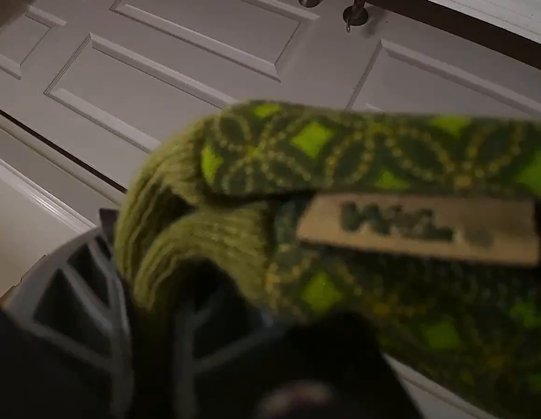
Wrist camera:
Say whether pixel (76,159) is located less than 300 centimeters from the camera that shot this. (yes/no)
yes
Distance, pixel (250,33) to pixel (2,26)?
around 832 millimeters
